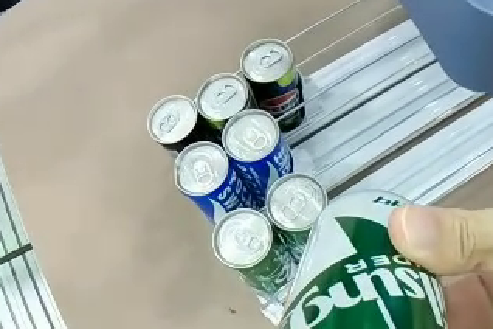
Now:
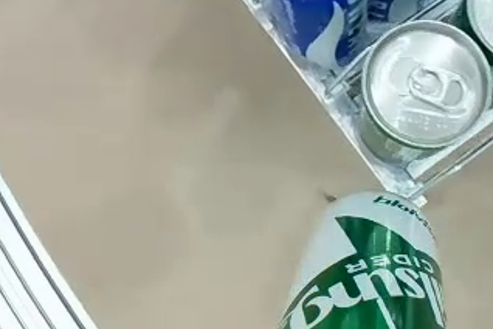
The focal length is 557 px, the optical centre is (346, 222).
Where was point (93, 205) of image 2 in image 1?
[99, 304]
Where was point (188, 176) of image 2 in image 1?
[154, 292]
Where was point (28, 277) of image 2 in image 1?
out of view
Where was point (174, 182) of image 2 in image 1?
[146, 295]
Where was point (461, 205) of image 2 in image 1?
hidden
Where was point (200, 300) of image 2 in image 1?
out of view
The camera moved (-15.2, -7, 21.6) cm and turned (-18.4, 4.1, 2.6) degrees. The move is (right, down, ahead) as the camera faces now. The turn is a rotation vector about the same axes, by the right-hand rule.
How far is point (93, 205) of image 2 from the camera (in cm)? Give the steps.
Same point in image 1: (99, 304)
Lens distortion: too large to triangulate
Estimated depth ≈ 36.1 cm
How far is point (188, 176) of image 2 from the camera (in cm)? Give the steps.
Same point in image 1: (154, 292)
Lens distortion: too large to triangulate
Estimated depth ≈ 36.0 cm
